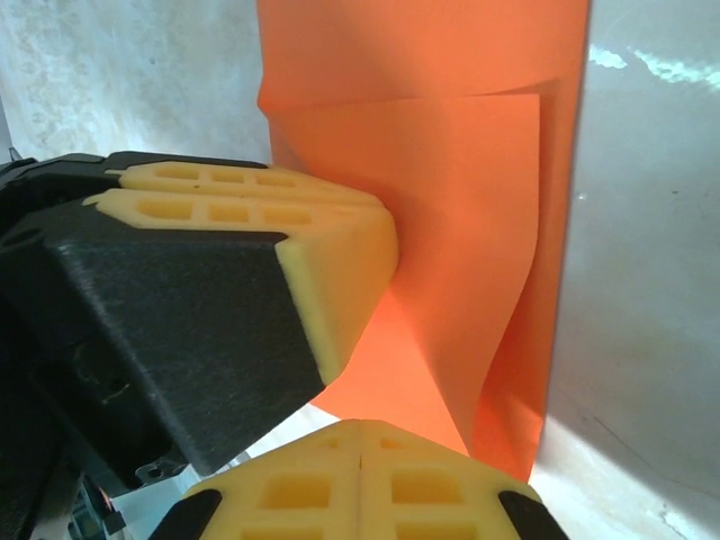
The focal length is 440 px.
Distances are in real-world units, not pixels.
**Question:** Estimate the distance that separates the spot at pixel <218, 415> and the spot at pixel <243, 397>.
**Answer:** 0.5 cm

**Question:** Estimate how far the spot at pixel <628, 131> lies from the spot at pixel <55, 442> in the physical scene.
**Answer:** 11.5 cm

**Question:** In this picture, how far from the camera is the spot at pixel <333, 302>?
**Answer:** 8.7 cm

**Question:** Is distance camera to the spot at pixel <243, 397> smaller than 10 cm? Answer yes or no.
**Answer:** yes

